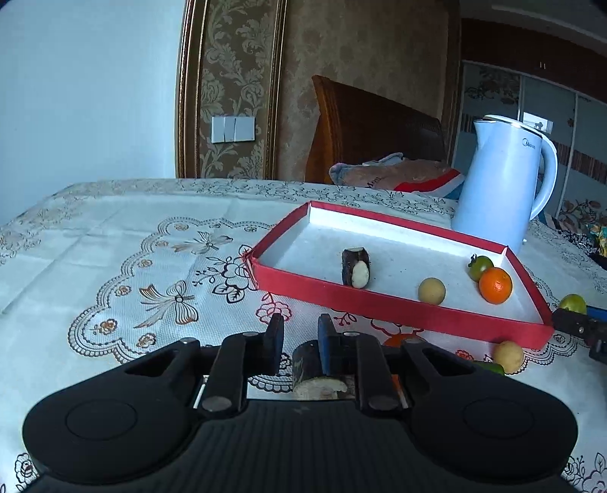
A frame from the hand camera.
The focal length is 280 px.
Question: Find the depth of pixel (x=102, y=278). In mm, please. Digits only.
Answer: 254

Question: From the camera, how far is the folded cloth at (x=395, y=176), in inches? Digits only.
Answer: 47.1

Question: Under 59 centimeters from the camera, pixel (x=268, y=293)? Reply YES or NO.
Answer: YES

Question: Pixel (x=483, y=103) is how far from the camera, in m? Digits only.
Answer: 2.644

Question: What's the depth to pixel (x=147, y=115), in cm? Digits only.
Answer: 70.4

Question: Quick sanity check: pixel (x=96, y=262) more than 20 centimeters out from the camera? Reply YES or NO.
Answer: YES

